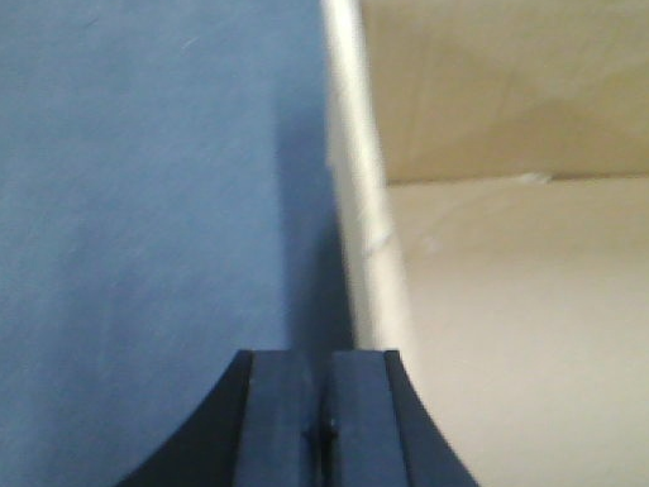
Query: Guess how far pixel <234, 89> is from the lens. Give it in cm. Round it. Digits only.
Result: 57
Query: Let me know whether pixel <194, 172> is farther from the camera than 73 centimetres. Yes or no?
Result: No.
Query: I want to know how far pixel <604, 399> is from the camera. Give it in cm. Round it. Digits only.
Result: 41
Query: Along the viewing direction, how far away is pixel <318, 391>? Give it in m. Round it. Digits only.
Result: 0.10
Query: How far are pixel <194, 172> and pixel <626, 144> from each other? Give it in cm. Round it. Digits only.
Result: 34
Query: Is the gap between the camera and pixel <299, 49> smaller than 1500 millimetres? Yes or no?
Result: Yes.
